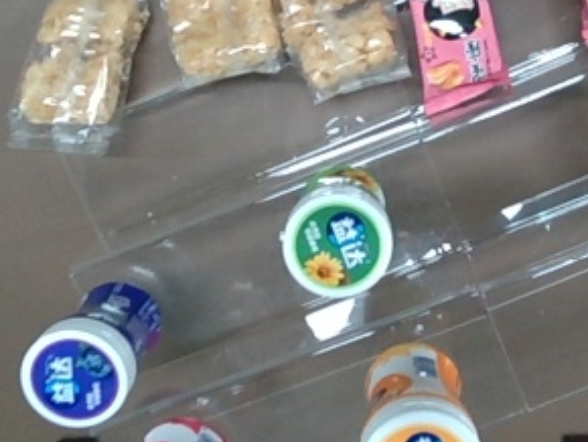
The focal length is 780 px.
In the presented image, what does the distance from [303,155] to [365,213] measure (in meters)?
0.174

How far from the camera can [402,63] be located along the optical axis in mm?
479

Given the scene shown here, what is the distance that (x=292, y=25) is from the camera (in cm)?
49.8

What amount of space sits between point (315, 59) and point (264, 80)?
6.5 cm

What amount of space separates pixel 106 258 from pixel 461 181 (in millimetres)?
261

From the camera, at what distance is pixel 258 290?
58.0cm

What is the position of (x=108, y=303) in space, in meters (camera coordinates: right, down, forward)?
(-0.105, 0.046, 0.467)

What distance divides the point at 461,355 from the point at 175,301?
214 millimetres

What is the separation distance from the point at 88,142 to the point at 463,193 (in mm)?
256

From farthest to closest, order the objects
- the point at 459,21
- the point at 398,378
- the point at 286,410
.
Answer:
1. the point at 286,410
2. the point at 459,21
3. the point at 398,378

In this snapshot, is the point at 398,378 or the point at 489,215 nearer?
the point at 398,378

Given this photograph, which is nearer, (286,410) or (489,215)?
(489,215)

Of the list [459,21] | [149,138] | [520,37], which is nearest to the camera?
[459,21]

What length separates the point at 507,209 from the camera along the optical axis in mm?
548

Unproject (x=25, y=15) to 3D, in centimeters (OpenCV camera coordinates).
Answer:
(-18.3, -14.2, 55.2)

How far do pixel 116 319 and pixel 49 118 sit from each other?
148 mm

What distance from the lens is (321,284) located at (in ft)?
1.309

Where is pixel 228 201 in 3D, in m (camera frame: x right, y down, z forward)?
(-0.046, -0.014, 0.567)

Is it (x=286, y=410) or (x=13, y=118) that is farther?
(x=286, y=410)

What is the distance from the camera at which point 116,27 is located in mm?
518

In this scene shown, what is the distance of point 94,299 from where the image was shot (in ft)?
1.561

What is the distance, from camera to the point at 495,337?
0.570 meters

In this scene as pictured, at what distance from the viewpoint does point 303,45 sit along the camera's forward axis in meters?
0.493
